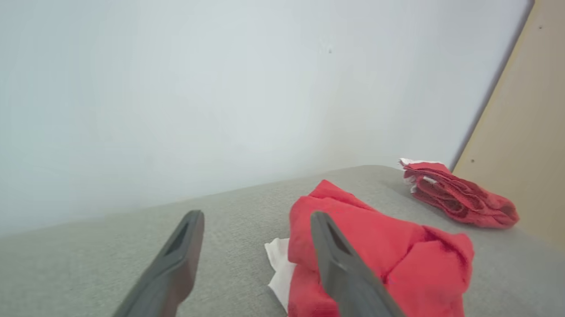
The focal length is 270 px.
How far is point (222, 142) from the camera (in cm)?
54.0
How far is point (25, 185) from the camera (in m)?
0.399
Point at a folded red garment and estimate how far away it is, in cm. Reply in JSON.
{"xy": [458, 191], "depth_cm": 37.4}
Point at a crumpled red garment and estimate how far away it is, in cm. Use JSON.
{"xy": [391, 250], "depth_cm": 16.0}
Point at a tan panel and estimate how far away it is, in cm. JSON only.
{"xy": [546, 139], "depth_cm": 84.8}
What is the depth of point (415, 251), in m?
0.161
